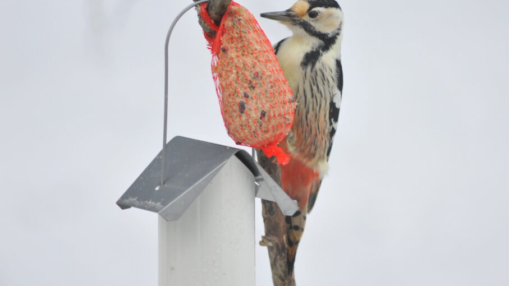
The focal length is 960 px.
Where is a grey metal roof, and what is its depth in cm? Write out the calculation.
Location: (194, 178)
Endpoints: (125, 192), (268, 175)
Apparent size = √((268 − 125)² + (192 − 175)²) = 144 px
Real size ≈ 12.0 cm
Distance = focal length × real size / apparent size = 960 × 12.0 / 144 = 80.0 cm
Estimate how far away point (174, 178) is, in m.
0.796
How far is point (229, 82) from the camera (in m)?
0.823
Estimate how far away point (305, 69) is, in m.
0.945
